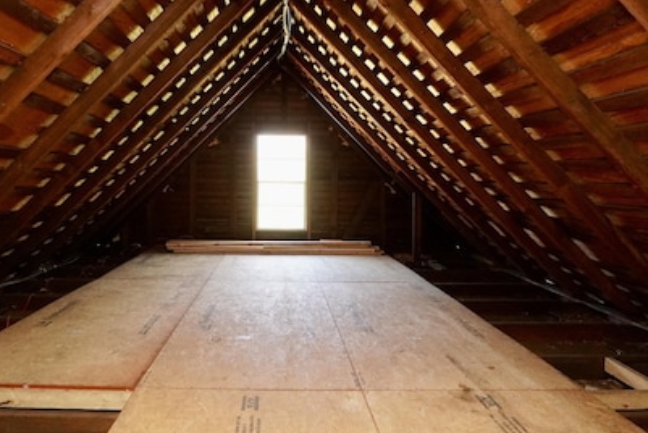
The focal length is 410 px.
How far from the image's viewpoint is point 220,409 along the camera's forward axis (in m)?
2.08

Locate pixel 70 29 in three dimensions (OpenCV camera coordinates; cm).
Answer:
(-133, -97, 193)

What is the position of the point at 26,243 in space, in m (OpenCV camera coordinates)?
(-3.40, 0.30, 4.35)

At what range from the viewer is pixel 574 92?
2.22m

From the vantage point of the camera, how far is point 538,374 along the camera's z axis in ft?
8.84

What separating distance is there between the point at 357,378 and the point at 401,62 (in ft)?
7.93

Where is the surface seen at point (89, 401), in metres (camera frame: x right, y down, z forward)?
(-1.34, 1.05, 2.27)

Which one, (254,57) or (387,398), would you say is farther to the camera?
(254,57)

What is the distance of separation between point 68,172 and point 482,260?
7.81 metres

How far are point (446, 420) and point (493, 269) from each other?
6.24 metres

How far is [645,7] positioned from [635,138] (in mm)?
895

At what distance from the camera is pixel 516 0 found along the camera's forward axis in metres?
2.09

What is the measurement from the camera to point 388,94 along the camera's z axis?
404 centimetres

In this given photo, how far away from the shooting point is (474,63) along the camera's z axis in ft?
9.13

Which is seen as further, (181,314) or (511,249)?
(511,249)

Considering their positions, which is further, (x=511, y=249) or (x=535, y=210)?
(x=511, y=249)

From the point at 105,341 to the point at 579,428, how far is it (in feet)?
9.41

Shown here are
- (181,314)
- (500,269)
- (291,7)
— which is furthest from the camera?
(500,269)

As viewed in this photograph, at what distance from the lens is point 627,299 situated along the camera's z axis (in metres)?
4.48

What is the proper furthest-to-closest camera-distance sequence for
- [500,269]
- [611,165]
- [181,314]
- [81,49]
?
[500,269]
[181,314]
[611,165]
[81,49]

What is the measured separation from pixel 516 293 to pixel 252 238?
197 inches

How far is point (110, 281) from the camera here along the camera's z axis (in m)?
4.47

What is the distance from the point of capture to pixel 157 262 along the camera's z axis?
5691 mm
